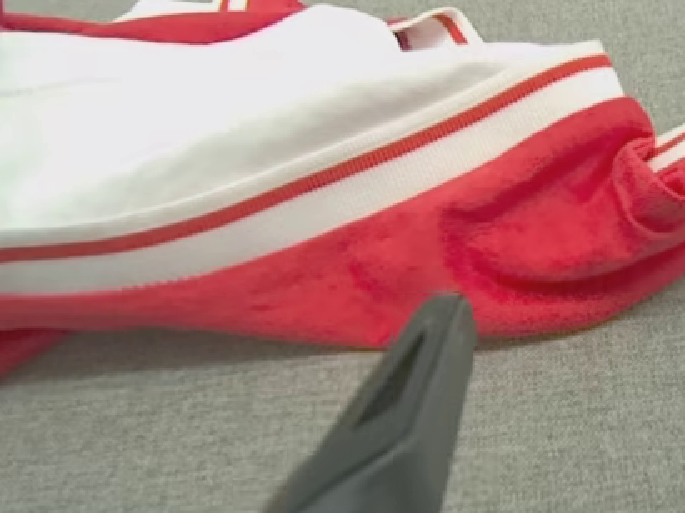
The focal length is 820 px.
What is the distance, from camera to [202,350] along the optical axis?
0.210 metres

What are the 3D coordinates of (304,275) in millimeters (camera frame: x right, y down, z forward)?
(-8, 4, 192)

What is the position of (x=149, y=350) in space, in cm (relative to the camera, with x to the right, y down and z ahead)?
(-4.3, 2.2, 21.5)

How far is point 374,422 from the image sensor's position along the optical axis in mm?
90

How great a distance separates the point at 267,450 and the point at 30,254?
0.065 m

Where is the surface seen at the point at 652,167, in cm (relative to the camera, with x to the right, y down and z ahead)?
(6.3, -1.9, 16.3)

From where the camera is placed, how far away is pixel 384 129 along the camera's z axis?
18.5 centimetres

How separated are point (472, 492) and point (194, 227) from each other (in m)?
0.082

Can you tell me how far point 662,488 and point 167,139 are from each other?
12.9cm

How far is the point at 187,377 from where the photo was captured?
0.676 ft

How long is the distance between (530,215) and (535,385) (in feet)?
0.124

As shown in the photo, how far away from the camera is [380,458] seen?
0.085 metres

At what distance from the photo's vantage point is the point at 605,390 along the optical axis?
17.0 cm

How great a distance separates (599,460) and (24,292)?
128 mm

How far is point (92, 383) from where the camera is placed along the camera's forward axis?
0.213 m

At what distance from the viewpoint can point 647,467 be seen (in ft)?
0.511

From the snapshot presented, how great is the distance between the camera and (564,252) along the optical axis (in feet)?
0.574

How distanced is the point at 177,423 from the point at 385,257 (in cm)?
5.8
